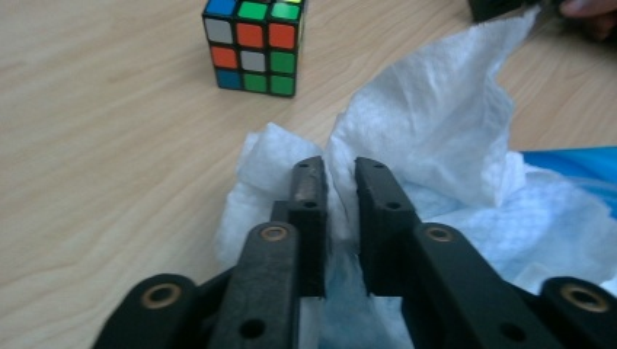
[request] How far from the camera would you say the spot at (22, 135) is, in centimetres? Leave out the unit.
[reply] 18.9
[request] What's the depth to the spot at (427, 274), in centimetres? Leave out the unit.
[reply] 6.2
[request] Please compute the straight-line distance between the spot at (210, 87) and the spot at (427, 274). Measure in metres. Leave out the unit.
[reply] 0.203
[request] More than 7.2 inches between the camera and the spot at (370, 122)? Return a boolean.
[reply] False
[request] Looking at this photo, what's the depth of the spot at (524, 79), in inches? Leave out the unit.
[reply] 10.3
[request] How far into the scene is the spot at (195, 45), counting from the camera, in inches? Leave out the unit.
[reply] 9.7
